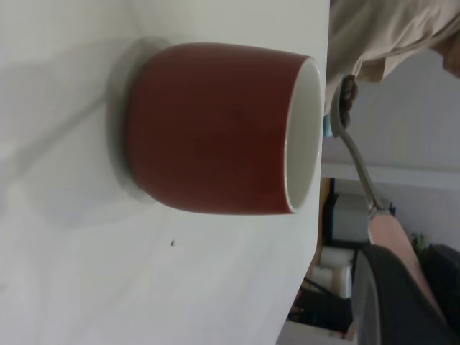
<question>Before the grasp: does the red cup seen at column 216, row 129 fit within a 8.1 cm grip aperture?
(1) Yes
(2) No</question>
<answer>2</answer>
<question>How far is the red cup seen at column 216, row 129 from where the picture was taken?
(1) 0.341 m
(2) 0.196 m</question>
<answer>2</answer>
